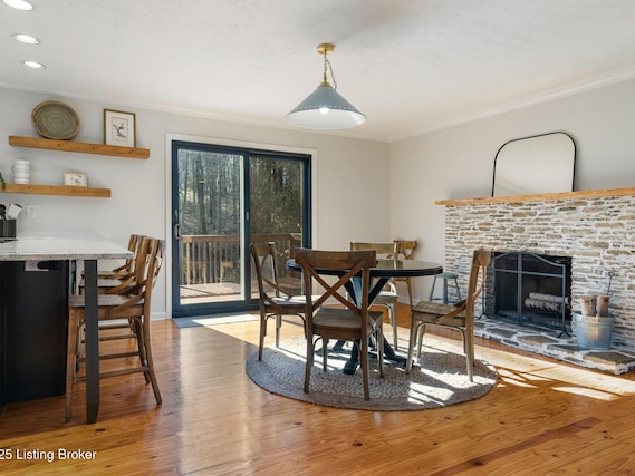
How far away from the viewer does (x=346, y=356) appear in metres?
3.53

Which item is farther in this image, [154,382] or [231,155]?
[231,155]

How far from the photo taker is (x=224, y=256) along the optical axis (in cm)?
546

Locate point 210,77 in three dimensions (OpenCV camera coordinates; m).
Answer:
(-0.97, -1.45, 4.01)

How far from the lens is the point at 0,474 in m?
1.86

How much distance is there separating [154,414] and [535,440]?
1997 millimetres

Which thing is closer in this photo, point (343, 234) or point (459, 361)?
point (459, 361)

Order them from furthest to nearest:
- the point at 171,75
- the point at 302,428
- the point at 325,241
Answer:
the point at 325,241 > the point at 171,75 > the point at 302,428

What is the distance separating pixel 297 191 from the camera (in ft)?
19.6

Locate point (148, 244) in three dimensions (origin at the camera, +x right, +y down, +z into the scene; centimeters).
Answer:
(-99, 4, 261)

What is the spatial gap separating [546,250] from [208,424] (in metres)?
3.48

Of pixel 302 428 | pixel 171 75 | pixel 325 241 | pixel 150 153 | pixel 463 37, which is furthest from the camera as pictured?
pixel 325 241

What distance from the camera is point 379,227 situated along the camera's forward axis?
650 centimetres

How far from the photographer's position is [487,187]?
198 inches

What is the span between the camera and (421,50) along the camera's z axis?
11.1 feet

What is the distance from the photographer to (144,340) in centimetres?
261

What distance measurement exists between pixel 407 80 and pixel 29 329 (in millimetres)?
3541

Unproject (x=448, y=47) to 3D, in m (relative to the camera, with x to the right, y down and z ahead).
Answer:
(0.99, -1.44, 3.31)

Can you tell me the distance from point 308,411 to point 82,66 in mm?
3366

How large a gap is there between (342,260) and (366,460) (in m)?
1.08

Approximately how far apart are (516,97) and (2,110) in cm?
508

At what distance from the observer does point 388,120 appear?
5604 mm

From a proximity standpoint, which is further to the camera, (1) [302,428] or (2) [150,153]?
(2) [150,153]
